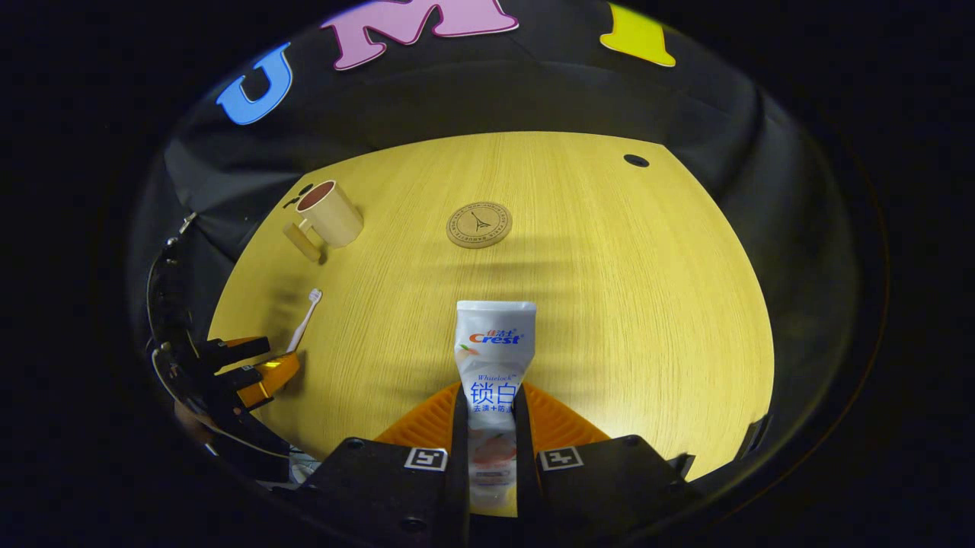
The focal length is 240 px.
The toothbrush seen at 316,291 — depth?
I'd say 31 cm.
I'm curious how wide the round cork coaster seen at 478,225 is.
About 9 cm.
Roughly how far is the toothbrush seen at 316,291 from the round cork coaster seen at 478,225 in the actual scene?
About 28 cm apart.
